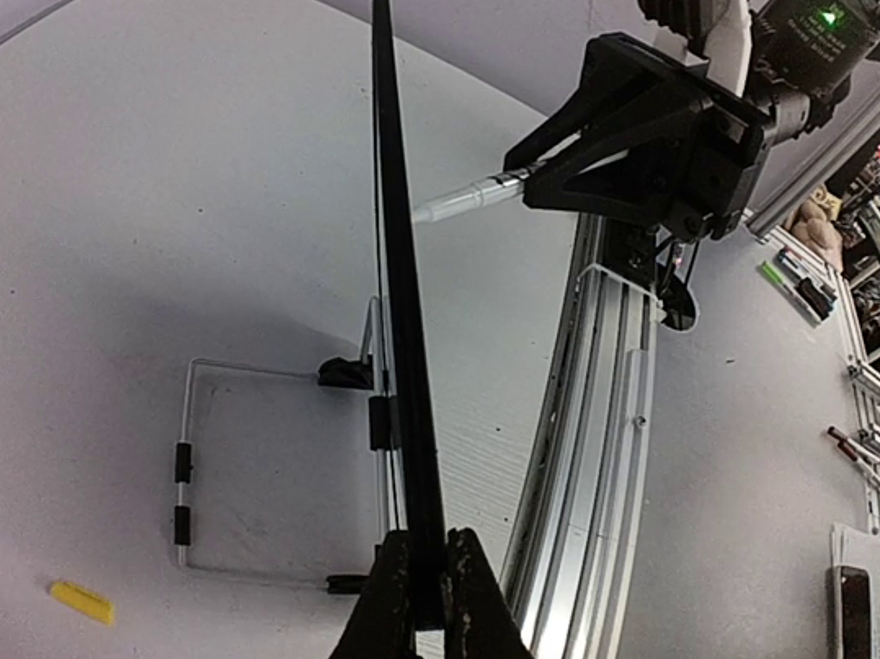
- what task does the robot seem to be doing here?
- Two grippers seem to be handling a whiteboard or panel on a wire stand, with one holding a marker up to it.
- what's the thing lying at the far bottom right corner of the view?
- A dark phone-like device
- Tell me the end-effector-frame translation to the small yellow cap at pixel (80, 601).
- 221 millimeters to the left, 209 millimeters down, 75 millimeters forward
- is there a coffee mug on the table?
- No, none in view
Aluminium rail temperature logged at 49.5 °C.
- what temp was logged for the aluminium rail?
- 49.5 °C
